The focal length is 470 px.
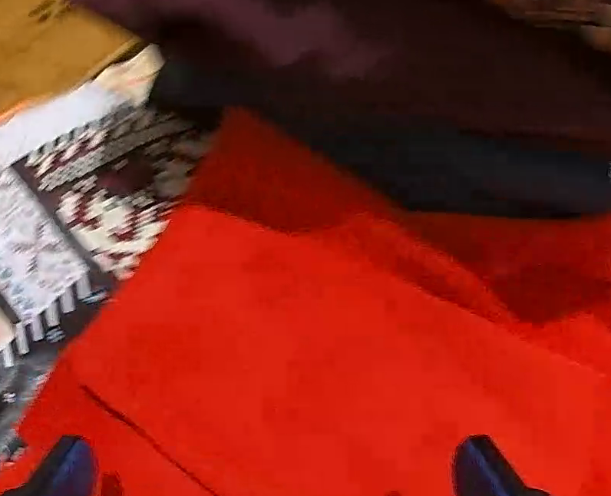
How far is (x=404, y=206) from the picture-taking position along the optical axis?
224mm

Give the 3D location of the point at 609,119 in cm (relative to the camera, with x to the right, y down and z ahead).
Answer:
(10.6, -4.9, 13.7)

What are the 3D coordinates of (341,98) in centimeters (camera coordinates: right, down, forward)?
(1.4, -5.7, 17.5)

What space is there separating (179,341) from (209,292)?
25 mm

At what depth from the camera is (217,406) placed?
15.9 centimetres

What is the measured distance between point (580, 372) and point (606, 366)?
0.025 metres

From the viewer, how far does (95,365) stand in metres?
0.160

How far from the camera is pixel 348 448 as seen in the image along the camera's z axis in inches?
6.23

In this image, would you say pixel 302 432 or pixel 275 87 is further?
pixel 275 87

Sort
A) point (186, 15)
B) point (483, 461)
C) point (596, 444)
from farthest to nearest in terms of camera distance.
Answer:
point (596, 444)
point (186, 15)
point (483, 461)

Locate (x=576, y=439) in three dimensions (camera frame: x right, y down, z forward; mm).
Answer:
(127, 83, 180)

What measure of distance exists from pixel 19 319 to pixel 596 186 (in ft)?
0.863

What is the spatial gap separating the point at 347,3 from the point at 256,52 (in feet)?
0.123

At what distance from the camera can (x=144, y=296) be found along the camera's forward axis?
180mm

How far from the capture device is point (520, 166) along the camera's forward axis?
7.20 inches

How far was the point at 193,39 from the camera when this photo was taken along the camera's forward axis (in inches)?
6.60

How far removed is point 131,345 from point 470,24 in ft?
0.536

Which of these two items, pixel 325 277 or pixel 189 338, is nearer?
pixel 189 338

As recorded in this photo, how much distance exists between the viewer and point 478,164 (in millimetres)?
191

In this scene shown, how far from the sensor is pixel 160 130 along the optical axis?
0.253 m

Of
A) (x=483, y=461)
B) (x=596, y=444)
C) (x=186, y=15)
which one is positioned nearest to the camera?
(x=483, y=461)

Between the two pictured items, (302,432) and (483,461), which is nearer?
(483,461)

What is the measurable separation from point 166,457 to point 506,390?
14.1 cm
